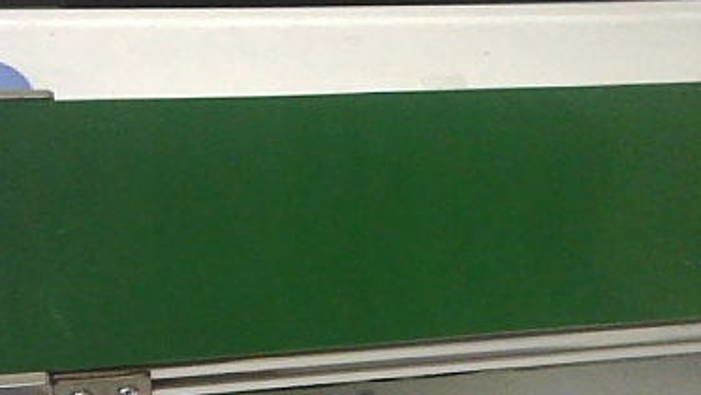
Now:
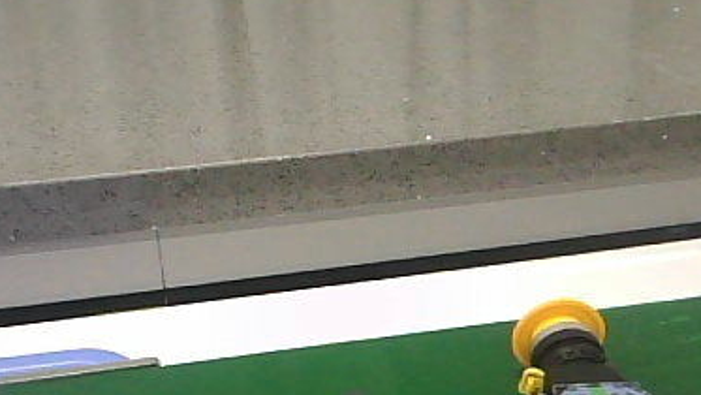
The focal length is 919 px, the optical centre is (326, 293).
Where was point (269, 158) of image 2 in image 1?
out of view
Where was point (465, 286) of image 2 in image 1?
[377, 28]
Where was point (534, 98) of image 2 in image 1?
out of view
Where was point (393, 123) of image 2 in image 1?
out of view
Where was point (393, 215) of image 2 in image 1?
out of view
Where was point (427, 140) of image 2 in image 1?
out of view
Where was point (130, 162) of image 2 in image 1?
out of view
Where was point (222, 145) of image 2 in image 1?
out of view
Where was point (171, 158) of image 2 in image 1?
out of view
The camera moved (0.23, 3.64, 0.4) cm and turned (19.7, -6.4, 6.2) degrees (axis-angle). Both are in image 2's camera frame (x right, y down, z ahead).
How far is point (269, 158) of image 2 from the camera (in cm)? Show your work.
Same point in image 1: out of view, so can't triangulate
Depth ~ 56.0 cm
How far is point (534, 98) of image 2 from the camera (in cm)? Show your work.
Same point in image 1: out of view, so can't triangulate
Depth ~ 62.8 cm
